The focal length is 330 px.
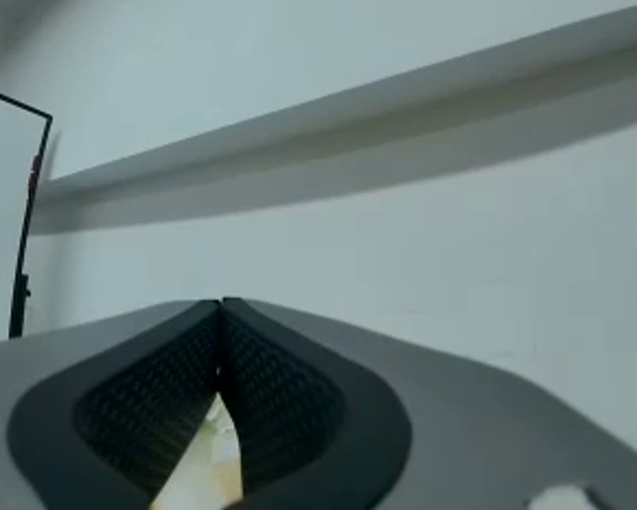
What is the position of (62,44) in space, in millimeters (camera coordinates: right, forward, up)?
(-1145, 976, 893)

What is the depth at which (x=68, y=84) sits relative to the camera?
891 millimetres

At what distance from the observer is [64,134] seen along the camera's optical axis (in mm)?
849

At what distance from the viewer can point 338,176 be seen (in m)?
0.70

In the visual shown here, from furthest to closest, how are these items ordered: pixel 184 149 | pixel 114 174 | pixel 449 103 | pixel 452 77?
pixel 114 174, pixel 184 149, pixel 449 103, pixel 452 77

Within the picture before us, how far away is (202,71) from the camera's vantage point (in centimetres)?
66.2

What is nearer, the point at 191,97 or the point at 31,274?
the point at 191,97

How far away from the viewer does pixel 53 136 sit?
2.869 ft

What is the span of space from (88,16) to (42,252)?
1068 millimetres

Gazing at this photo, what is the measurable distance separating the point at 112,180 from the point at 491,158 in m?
1.00

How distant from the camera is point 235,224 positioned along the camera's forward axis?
775mm

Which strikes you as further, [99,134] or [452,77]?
[99,134]

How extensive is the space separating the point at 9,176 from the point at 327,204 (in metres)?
0.93

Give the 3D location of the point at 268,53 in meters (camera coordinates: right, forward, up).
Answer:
(-0.091, 0.604, 0.419)

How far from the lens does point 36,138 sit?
0.77 m

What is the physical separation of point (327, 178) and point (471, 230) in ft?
0.99

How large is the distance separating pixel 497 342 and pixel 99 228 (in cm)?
109.0

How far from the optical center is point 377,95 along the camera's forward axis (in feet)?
1.89

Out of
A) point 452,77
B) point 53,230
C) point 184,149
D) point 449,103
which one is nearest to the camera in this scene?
point 452,77

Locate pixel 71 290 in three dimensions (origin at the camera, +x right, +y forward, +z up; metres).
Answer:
(-0.814, 0.961, -0.177)

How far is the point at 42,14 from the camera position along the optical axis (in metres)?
1.18

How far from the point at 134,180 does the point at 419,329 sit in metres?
0.86

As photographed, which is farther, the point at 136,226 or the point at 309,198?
the point at 136,226
